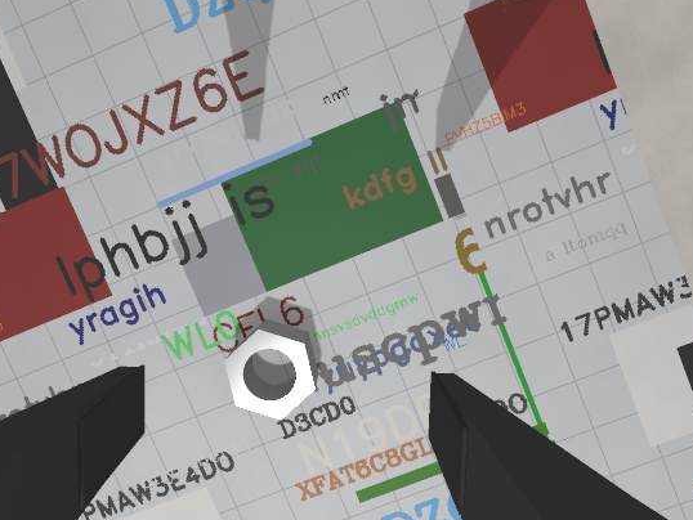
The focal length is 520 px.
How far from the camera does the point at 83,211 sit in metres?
0.256

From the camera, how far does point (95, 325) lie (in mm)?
263

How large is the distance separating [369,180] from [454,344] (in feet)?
0.299

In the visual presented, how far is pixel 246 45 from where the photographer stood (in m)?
0.244

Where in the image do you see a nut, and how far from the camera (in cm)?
(262, 390), 25.3 cm

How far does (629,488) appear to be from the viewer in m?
0.266

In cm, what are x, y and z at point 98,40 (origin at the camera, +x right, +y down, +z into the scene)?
(-12.0, -10.6, 24.5)

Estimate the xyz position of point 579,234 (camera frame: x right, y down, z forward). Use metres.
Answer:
(0.112, -0.012, 0.251)

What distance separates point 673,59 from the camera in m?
0.242

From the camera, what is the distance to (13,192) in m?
0.256

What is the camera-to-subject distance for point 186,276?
259 millimetres

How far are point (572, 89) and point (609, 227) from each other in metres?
0.068

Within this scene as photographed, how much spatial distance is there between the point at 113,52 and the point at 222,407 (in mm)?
184

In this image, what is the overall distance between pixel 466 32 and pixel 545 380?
0.567ft

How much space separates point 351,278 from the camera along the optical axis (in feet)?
0.842
